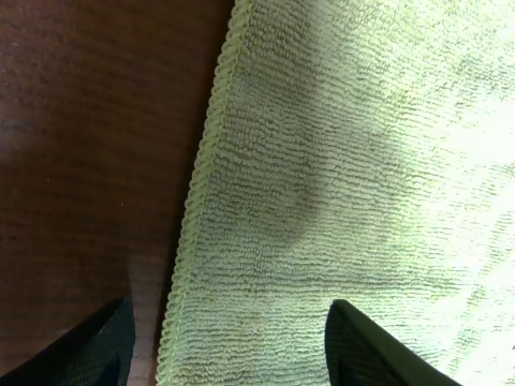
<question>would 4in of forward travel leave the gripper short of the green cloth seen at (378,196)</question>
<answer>nope</answer>
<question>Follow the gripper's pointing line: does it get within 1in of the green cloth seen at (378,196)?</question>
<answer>nope</answer>
